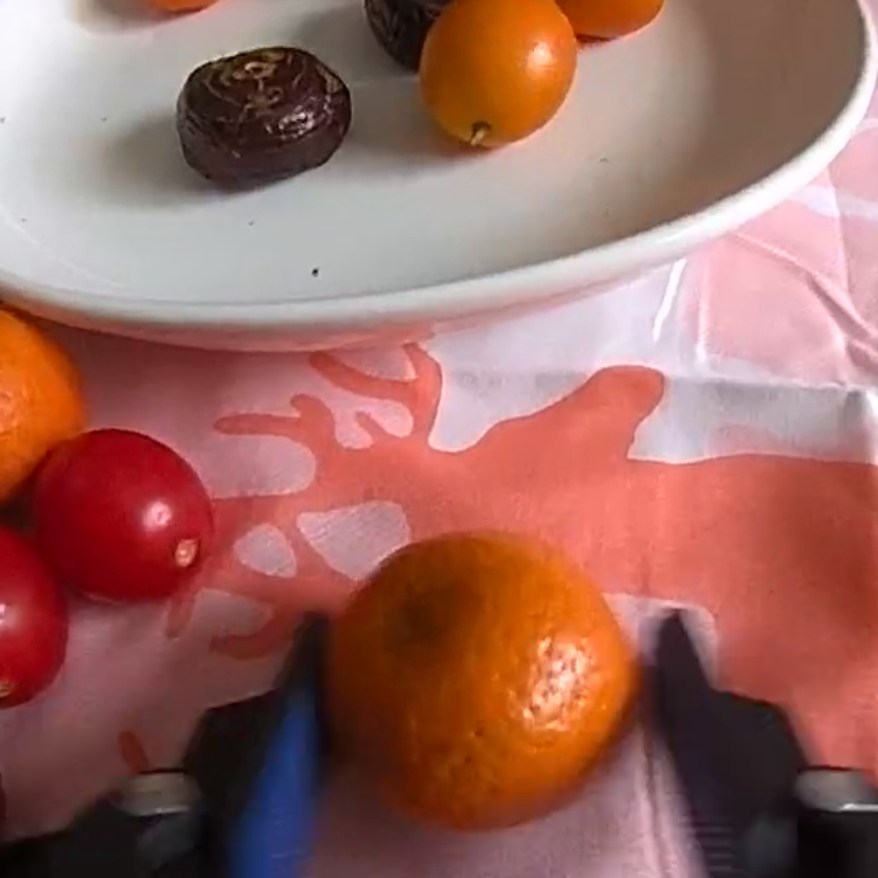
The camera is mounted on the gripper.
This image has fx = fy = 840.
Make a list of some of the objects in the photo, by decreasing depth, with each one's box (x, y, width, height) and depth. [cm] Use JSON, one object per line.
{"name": "dark brown chocolate candy", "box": [177, 47, 174, 142], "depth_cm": 16.8}
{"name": "red cherry tomato", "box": [32, 429, 182, 172], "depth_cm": 12.1}

